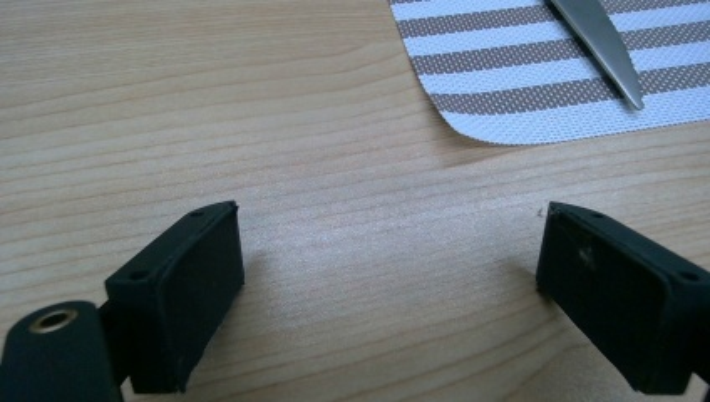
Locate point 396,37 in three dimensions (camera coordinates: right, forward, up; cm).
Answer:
(1.7, 14.8, 6.7)

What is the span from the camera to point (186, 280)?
0.067 meters

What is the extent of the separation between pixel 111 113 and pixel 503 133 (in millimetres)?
138

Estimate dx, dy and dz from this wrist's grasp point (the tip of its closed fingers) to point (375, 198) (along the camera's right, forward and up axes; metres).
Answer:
(-0.003, 0.000, 0.008)

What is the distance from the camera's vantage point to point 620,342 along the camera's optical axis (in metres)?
0.068

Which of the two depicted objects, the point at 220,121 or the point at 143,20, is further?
the point at 143,20

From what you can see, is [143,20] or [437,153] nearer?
[437,153]

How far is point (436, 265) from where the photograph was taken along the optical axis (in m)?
0.104

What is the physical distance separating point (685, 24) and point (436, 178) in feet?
0.443

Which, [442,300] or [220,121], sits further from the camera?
[220,121]

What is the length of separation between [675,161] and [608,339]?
8.6cm

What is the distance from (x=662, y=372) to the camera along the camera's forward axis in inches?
2.41

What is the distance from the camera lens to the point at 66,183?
11.6cm

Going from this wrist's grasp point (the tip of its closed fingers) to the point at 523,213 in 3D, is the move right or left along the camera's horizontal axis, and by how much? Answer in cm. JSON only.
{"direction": "right", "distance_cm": 4.2}

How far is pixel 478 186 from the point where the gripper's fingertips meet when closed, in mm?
32

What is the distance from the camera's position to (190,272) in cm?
6.8

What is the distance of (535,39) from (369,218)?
0.106m

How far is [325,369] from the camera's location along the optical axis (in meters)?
0.091

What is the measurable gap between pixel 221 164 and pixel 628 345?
115 millimetres

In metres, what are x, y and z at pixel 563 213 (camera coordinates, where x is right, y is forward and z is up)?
(0.046, 0.081, -0.003)

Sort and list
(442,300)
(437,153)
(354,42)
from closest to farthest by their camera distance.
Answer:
(442,300)
(437,153)
(354,42)

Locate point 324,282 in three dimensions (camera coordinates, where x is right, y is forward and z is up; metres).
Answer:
(-0.009, 0.102, -0.022)

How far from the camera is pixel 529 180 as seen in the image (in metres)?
0.117

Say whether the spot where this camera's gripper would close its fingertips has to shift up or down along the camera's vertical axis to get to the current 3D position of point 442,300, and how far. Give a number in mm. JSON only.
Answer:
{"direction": "down", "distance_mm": 20}

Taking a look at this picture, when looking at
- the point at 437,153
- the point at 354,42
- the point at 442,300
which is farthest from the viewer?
the point at 354,42

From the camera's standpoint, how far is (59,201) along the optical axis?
113 millimetres
